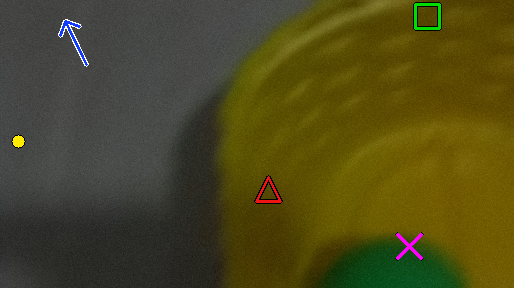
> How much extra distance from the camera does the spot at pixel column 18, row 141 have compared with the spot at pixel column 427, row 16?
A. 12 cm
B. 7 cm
A
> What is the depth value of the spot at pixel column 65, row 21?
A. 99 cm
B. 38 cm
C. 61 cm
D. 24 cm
B
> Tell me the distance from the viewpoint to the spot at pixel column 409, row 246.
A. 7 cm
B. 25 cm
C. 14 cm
B
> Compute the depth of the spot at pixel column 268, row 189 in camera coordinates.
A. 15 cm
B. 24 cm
B
